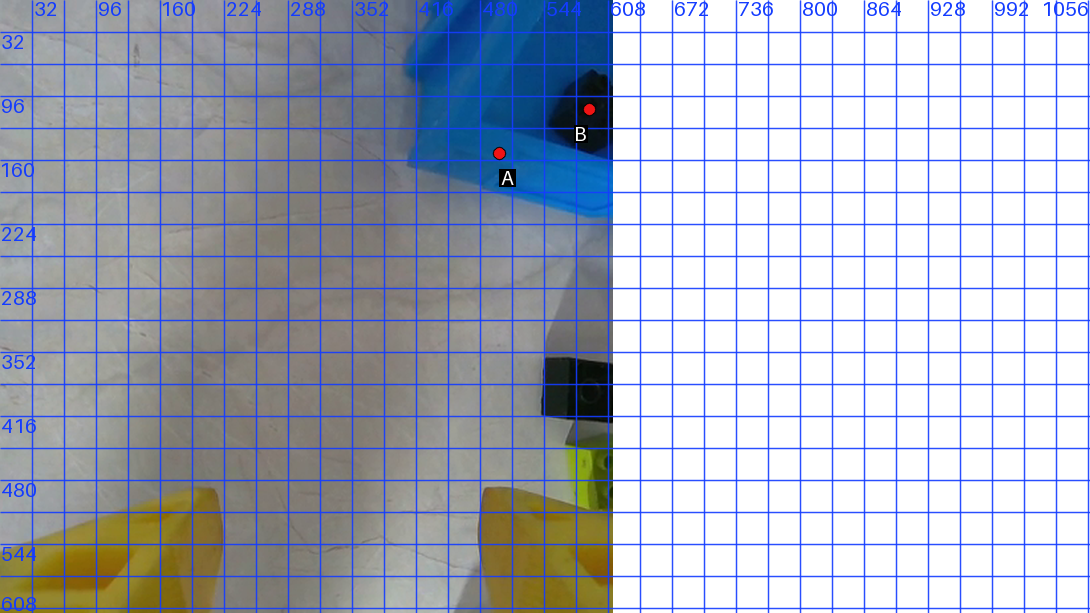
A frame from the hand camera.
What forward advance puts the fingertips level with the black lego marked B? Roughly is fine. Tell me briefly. 239 millimeters or so.
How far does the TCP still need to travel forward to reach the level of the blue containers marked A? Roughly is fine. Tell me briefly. 167 millimeters from the fingertips.
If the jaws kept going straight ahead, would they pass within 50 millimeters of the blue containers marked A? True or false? False.
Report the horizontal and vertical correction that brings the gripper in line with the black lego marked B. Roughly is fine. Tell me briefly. 135 millimeters right and 52 millimeters up, roughly.
